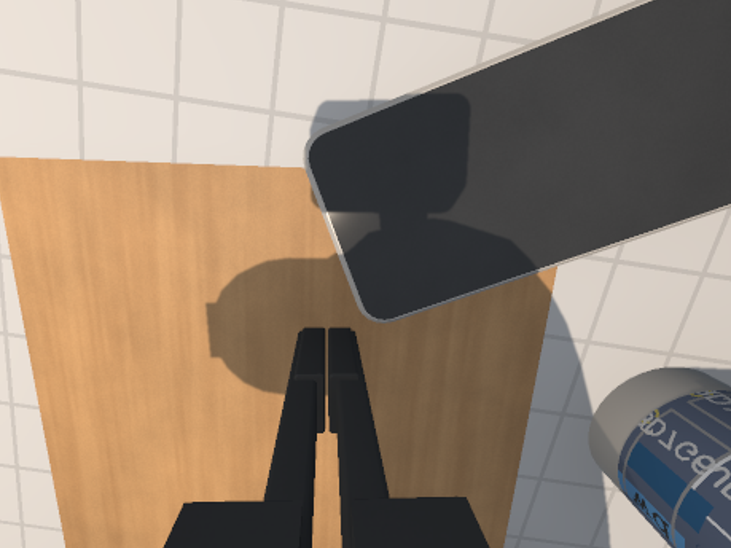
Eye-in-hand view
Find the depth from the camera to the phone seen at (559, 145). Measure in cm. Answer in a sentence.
I'd estimate 10.1 cm.
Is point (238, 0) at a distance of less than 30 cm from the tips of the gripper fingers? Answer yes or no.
Yes
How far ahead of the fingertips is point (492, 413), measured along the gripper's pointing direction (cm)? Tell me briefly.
0.5 cm in the pointing direction.
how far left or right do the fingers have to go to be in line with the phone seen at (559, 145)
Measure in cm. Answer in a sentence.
It comes to 7.4 cm right.
